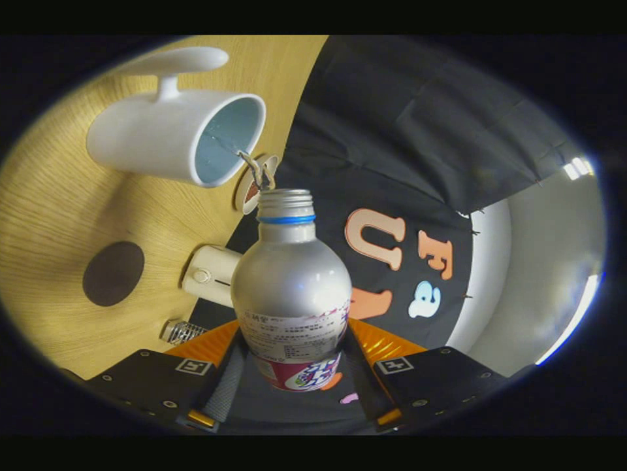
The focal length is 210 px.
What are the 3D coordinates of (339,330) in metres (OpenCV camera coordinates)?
(0.015, 0.059, 0.107)

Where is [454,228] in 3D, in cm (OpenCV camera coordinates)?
(79.6, -5.3, 101.8)

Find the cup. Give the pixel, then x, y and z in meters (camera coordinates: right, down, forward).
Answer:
(179, 134), at (-0.053, -0.049, 0.066)

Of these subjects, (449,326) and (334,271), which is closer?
(334,271)

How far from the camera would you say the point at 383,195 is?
92.7 centimetres

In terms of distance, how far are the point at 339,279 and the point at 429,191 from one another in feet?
3.48

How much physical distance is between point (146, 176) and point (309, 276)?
20.3cm

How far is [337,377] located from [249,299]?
0.85 metres

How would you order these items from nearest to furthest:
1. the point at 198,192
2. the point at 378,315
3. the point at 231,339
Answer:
the point at 231,339, the point at 198,192, the point at 378,315

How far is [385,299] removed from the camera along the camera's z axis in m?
0.83

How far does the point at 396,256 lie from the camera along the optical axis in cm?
89.2

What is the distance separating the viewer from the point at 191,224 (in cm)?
32.8

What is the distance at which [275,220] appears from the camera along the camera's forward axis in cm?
9.9

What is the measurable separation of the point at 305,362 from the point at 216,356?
0.164 feet

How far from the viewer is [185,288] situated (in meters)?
0.38

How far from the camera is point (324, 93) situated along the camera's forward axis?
59.3cm

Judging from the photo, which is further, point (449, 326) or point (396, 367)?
point (449, 326)

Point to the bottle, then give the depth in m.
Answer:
(291,288), 0.091 m

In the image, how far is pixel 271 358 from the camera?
0.334 ft
